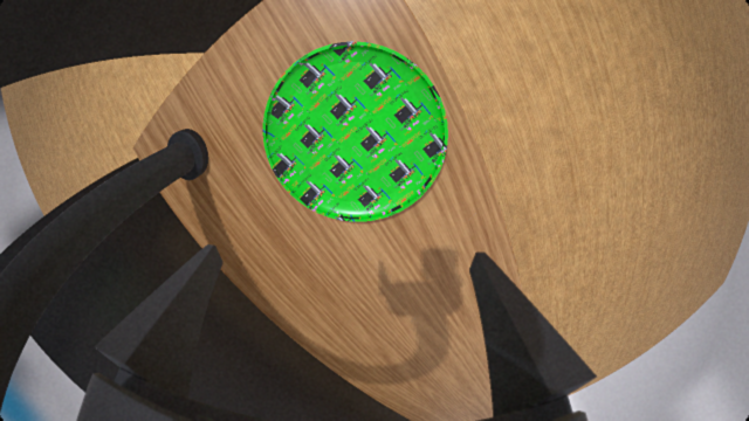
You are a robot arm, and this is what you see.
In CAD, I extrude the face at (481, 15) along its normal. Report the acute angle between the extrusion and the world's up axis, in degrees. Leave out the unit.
0
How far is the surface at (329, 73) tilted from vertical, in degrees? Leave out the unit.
89
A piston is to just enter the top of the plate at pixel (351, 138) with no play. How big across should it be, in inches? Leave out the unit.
9.7
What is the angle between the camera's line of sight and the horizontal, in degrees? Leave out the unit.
61
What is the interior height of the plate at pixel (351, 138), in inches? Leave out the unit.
0.6
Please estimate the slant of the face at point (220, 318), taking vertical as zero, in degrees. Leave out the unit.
0
